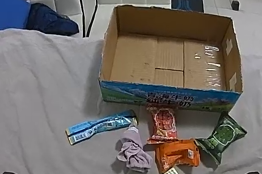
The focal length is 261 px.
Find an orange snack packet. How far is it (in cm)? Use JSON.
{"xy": [178, 153], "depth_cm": 59.5}
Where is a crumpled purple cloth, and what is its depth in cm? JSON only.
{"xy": [133, 150], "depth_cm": 59.8}
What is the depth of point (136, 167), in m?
0.59
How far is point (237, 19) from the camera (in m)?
1.88
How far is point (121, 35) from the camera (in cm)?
78.4
